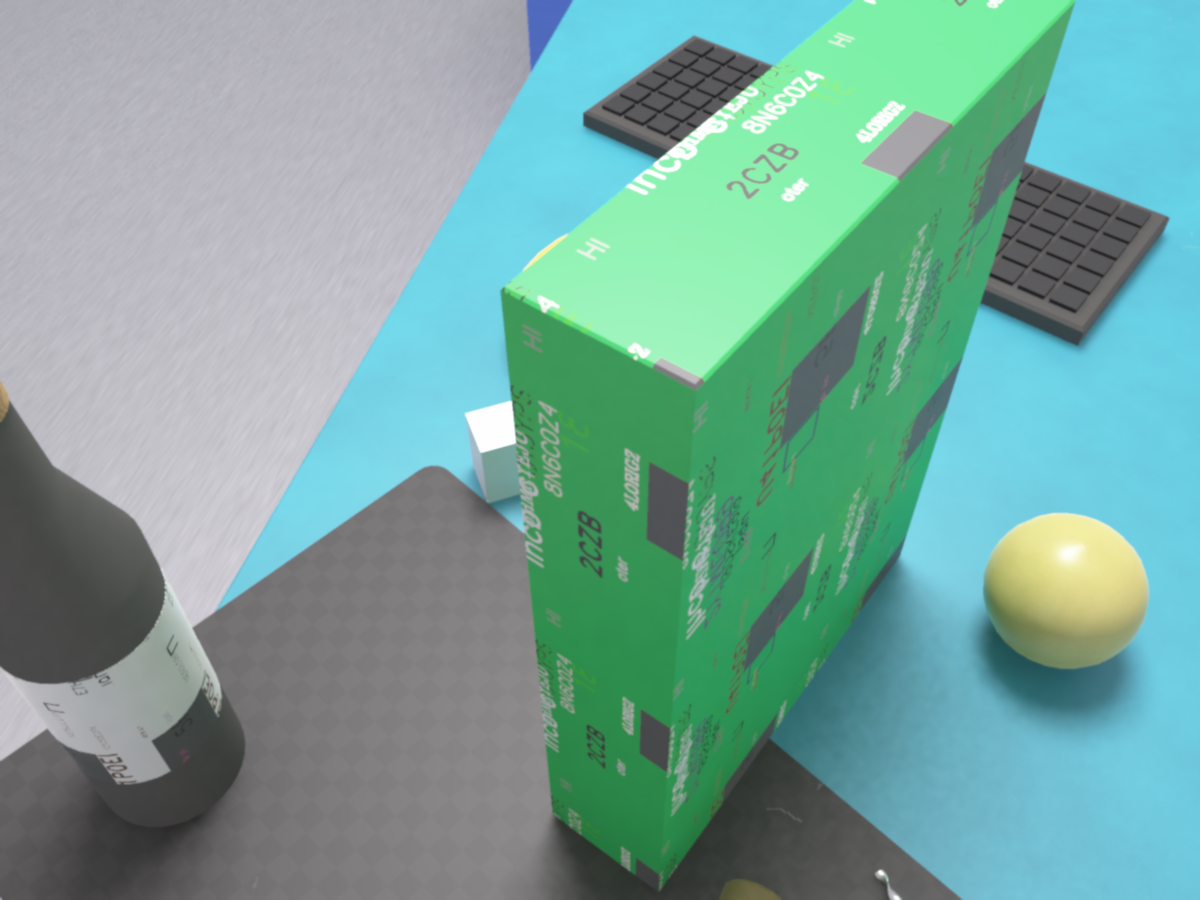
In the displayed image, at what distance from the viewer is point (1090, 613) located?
18.27 inches

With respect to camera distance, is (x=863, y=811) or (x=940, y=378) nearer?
(x=940, y=378)

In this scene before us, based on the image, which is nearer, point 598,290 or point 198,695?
point 598,290

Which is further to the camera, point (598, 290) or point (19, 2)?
point (19, 2)

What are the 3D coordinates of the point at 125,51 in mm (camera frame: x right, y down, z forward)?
(-1018, -855, 2457)

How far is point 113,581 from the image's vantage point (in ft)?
1.211

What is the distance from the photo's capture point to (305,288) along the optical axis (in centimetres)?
194.0

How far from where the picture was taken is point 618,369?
0.247 metres

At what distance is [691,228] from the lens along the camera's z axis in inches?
10.59

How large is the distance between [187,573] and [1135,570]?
1.339 m

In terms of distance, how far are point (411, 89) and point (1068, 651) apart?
212.6 cm

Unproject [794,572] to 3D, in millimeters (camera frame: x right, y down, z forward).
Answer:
(65, 41, 383)

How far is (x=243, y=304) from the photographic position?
1.915 m

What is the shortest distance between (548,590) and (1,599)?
17.0 centimetres

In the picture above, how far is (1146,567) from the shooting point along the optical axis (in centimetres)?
54.5

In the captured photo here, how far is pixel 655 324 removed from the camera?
247 millimetres

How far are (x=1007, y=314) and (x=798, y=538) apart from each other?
0.357m

